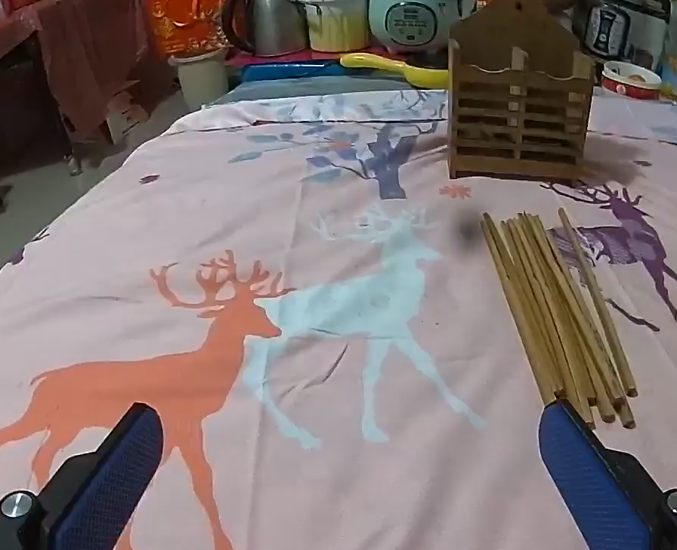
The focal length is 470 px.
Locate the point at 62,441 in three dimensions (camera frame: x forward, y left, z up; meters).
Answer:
(0.213, 0.154, -0.092)

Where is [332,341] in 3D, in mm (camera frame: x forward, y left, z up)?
(277, 3, -40)

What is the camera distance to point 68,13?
1.314m

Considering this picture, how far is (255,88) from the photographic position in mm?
876

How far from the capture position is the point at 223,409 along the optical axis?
236 millimetres

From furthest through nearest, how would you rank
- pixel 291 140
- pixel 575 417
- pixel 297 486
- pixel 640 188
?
pixel 291 140, pixel 640 188, pixel 297 486, pixel 575 417

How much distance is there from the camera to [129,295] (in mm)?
319

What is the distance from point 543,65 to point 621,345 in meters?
0.323

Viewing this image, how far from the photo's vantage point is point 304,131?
0.586 metres

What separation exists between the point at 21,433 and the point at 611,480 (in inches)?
11.11

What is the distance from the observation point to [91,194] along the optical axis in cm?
48.0

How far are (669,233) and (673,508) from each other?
39.0cm

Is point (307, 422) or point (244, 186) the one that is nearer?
point (307, 422)

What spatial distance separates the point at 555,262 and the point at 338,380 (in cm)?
19.0

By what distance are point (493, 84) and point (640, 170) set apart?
227 mm

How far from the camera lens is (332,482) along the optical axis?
201mm

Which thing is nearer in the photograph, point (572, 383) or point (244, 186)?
point (572, 383)

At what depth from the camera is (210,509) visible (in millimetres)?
187

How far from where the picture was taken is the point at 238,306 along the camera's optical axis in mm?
305

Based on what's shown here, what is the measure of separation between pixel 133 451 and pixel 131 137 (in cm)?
215.1

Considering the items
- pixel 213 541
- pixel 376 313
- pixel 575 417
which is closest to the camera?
pixel 575 417

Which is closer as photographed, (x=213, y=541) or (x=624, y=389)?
(x=213, y=541)

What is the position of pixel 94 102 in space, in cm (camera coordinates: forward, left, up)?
(161.7, 99.9, 70.1)
